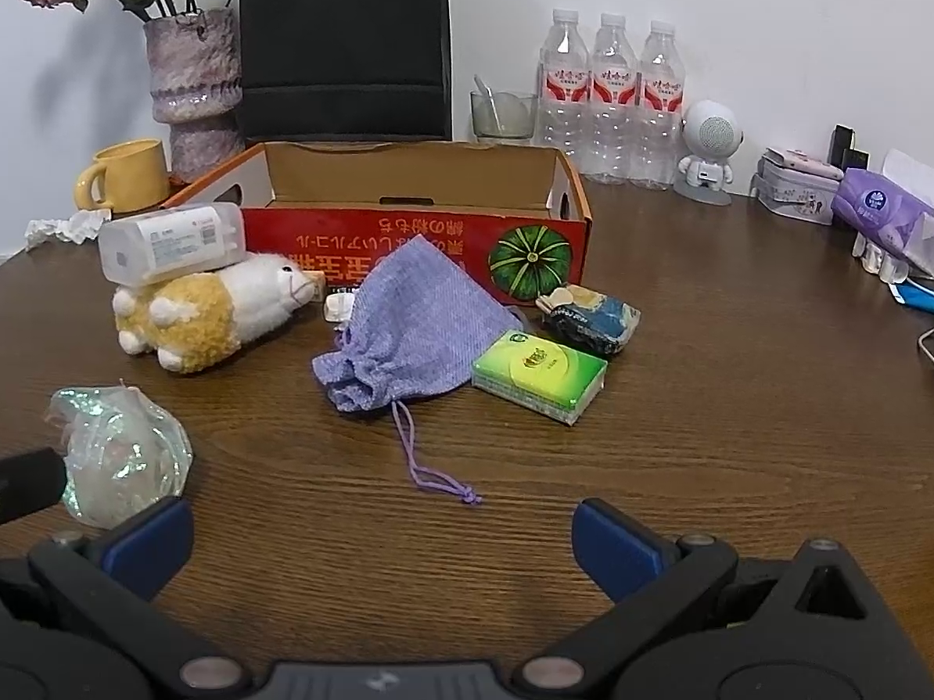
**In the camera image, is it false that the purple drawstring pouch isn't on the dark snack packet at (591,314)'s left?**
Yes

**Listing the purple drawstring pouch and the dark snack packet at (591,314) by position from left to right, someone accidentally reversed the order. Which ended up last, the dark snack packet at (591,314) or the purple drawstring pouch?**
The purple drawstring pouch

